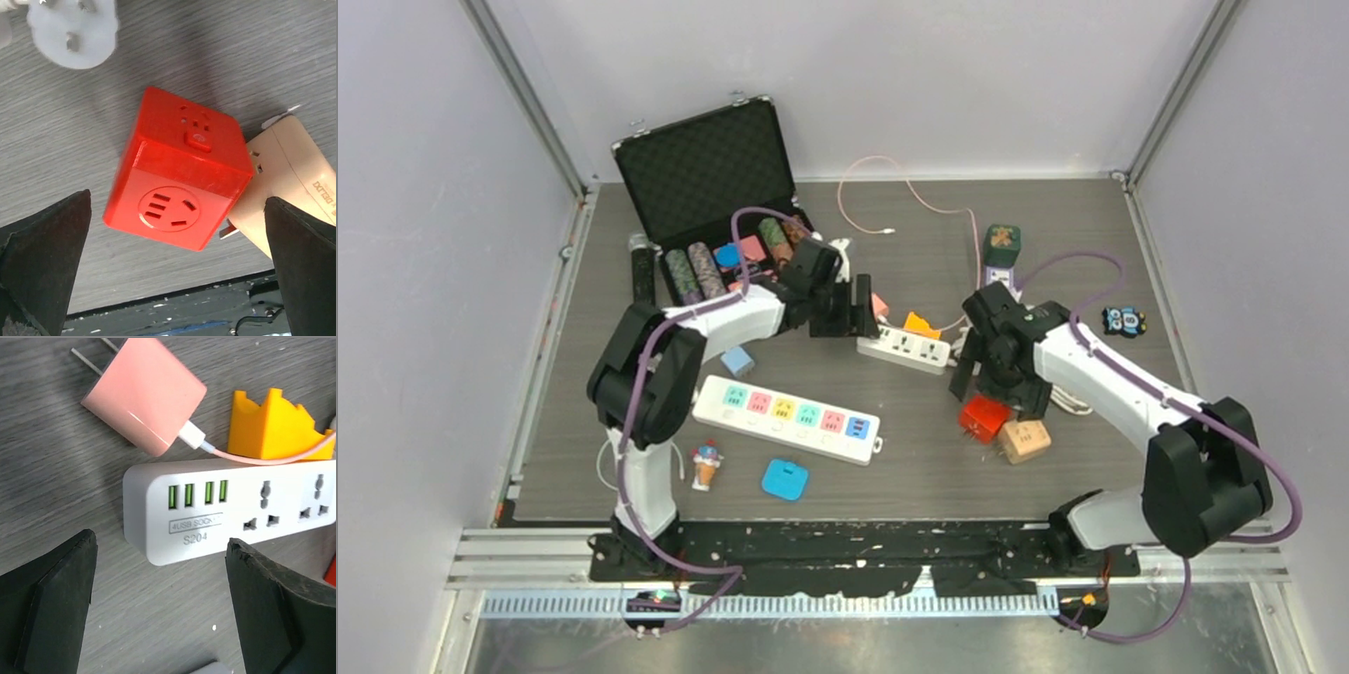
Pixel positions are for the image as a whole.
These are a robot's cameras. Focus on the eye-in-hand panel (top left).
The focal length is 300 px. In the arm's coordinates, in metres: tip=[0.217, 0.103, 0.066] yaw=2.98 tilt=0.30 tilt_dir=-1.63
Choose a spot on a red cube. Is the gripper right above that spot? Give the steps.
Red cube: at (178, 175)
Where the gripper would land: (176, 203)
Gap right in the picture ≈ 0.001 m
Gap up in the picture ≈ 0.017 m
Picture right, in the arm's axes = (cos(yaw), sin(yaw)) = (cos(2.98), sin(2.98)) = (-0.987, 0.161)
Picture up, in the arm's axes = (-sin(yaw), cos(yaw)) = (-0.161, -0.987)
Move = gap right * picture right + gap up * picture up = 0.001 * (-0.987, 0.161) + 0.017 * (-0.161, -0.987) = (-0.004, -0.017) m
New position = tip + move = (0.217, 0.103) + (-0.004, -0.017) = (0.213, 0.086) m
Distance to move = sqrt((-0.004)^2 + (-0.017)^2) = 0.017 m
Lined up (within 0.02 m)? 0.017 < 0.02, so yes
